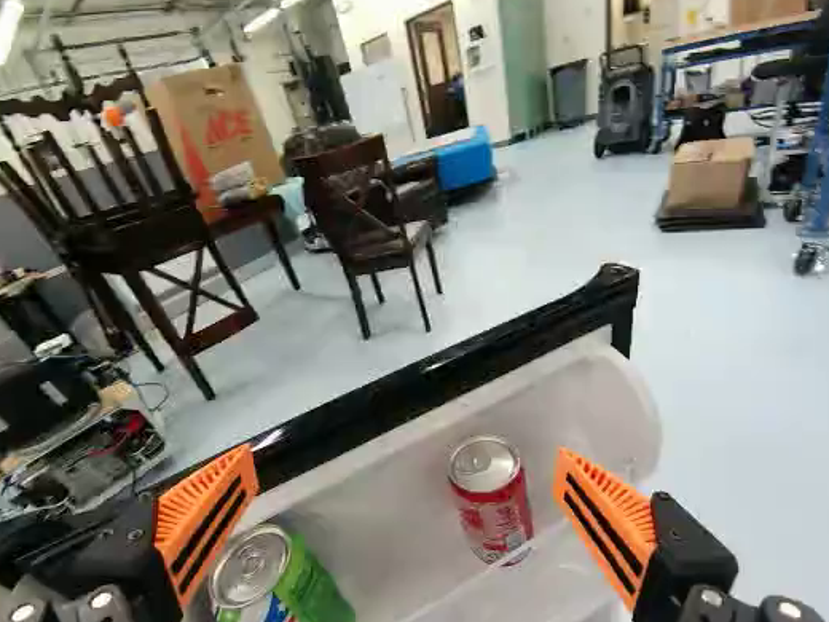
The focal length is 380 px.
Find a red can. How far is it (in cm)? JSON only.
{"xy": [495, 507], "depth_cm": 26.9}
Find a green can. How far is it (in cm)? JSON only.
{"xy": [302, 611], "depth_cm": 23.8}
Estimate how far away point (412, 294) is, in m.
2.40
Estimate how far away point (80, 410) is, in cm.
127.1
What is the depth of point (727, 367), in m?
1.29
